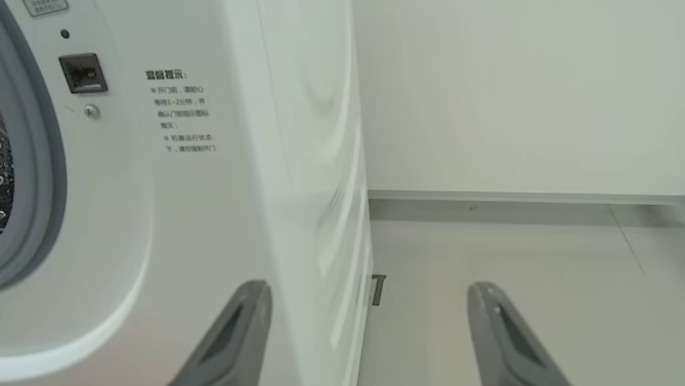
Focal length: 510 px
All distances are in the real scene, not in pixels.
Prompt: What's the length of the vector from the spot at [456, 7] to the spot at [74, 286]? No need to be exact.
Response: ~635 mm

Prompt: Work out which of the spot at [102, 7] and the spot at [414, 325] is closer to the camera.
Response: The spot at [102, 7]

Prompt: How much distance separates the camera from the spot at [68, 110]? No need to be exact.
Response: ~292 mm

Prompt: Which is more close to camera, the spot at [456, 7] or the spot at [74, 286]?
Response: The spot at [74, 286]

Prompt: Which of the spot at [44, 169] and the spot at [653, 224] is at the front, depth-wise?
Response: The spot at [44, 169]

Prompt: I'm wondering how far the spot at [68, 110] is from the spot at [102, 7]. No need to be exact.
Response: ~76 mm

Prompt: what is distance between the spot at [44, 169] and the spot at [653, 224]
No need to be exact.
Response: ~968 mm

